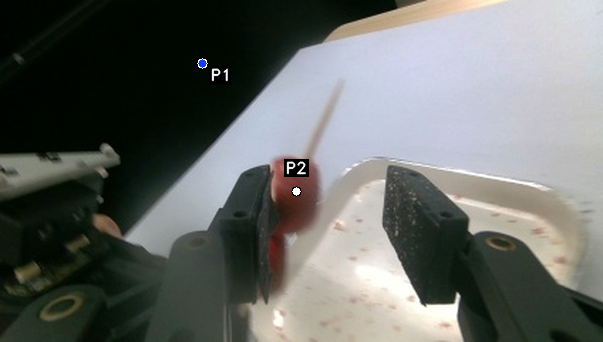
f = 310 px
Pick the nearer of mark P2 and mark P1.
mark P2
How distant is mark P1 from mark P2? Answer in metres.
1.001
